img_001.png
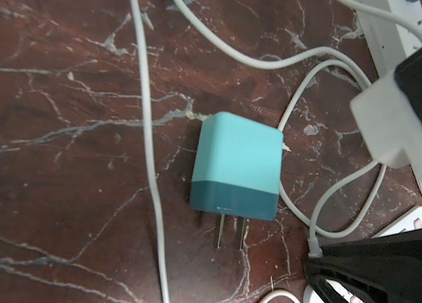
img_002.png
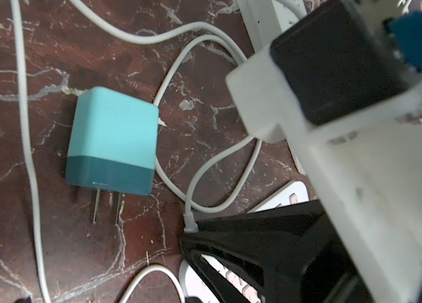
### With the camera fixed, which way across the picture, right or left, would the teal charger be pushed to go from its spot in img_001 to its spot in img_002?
left

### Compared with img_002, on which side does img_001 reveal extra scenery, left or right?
left

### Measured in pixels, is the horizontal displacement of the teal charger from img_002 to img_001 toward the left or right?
right

